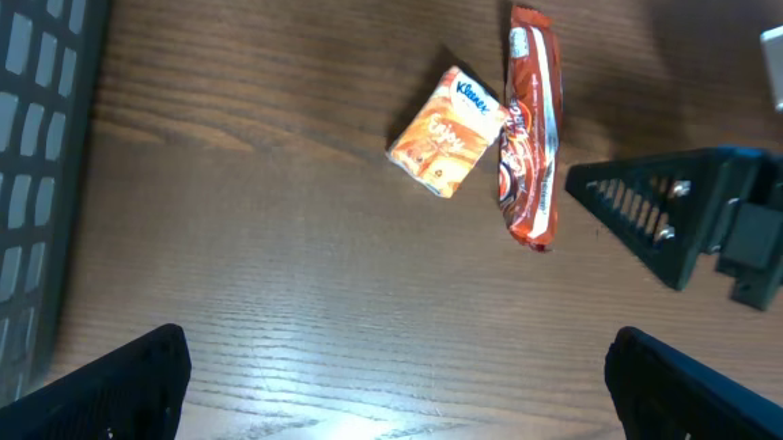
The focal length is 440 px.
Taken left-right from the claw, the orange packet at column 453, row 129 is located 0.04 meters right.
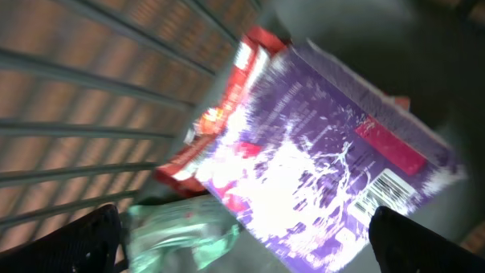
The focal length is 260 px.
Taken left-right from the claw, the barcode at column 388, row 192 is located 0.08 meters right.
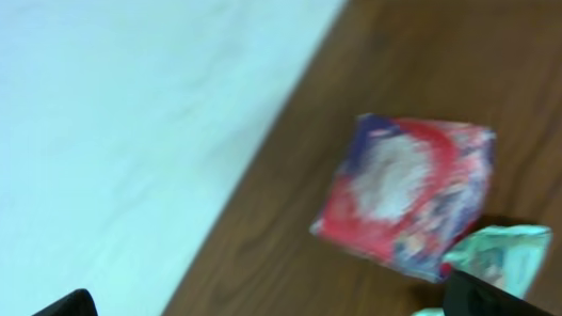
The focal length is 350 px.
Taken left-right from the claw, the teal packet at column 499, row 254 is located 0.18 meters right.
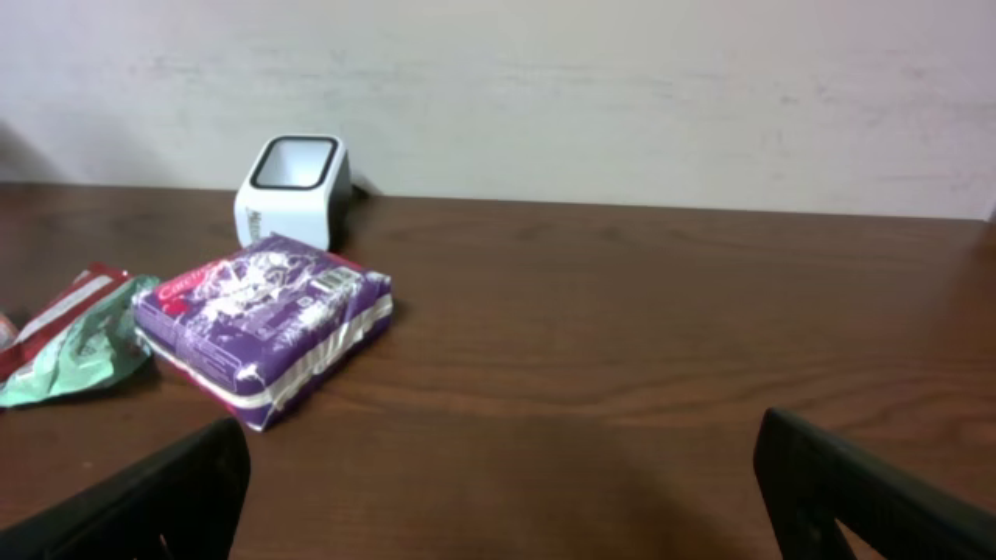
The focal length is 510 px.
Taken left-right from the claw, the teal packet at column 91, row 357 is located 0.24 meters left.
